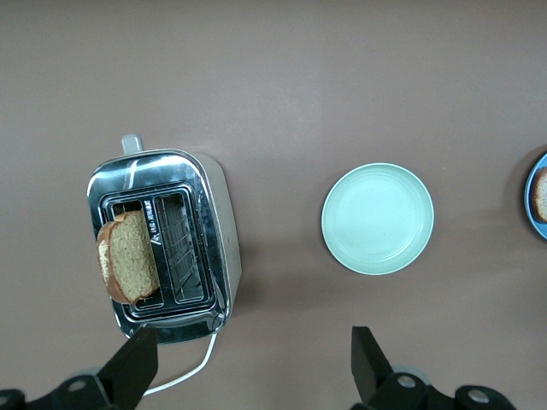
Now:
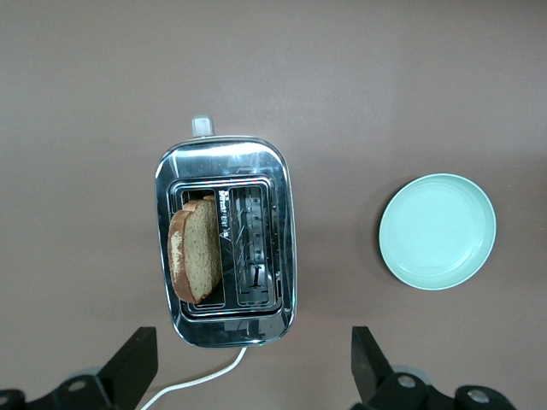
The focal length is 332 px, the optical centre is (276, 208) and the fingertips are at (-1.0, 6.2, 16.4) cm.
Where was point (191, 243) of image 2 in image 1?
[120, 250]
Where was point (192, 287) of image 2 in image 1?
[124, 289]
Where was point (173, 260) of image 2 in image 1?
[101, 266]
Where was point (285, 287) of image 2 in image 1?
[216, 282]
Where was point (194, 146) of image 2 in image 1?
[117, 163]
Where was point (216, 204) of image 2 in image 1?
[144, 213]
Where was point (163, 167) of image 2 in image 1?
[93, 185]
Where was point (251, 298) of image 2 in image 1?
[188, 296]
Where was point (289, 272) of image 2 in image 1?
[218, 268]
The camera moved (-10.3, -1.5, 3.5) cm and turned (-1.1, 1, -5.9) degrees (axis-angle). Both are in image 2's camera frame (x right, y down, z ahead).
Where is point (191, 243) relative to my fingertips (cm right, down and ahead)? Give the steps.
Match in image 1: (120, 250)
Lens distortion: small
Without the rotation = (120, 250) rotated by (1.1, -1, 5.9) degrees = (110, 227)
Disparity in x = 110 - 191 = -81 px
Pixels from centre = 110 - 276 = -166 px
Depth = (focal length · move right - pixels from centre · move ahead) / disparity = (332 · (-10.3) - (-166) · 3.5) / (-81) = (-3419.6 - (-581)) / (-81) = -2838.6 / (-81) = 35.0 cm
Right of the camera = (x - centre x) · depth / focal length = (191 - 276) · 35.0 / 332 = -9.0 cm
Down from the camera = (y - centre y) · depth / focal length = (243 - 208) · 35.0 / 332 = 3.7 cm
Offset = (right, down, depth) - fingertips = (-9.0, 3.7, 35.0) - (-1.0, 6.2, 16.4) = (-8.0, -2.5, 18.6) cm
If I closed now, would that point be between the fingertips? no
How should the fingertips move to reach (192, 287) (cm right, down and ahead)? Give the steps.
Match in image 1: (124, 289)
Lens distortion: small
Without the rotation = (124, 289) rotated by (1.1, -1, 5.9) degrees = (110, 267)
Disparity in x = 110 - 192 = -82 px
Pixels from centre = 110 - 276 = -166 px
Depth = (focal length · move right - pixels from centre · move ahead) / disparity = (332 · (-10.3) - (-166) · 3.5) / (-82) = (-3419.6 - (-581)) / (-82) = -2838.6 / (-82) = 34.6 cm
Right of the camera = (x - centre x) · depth / focal length = (192 - 276) · 34.6 / 332 = -8.8 cm
Down from the camera = (y - centre y) · depth / focal length = (287 - 208) · 34.6 / 332 = 8.2 cm
Offset = (right, down, depth) - fingertips = (-8.8, 8.2, 34.6) - (-1.0, 6.2, 16.4) = (-7.8, 2.0, 18.2) cm
If I closed now, would that point be between the fingertips? no
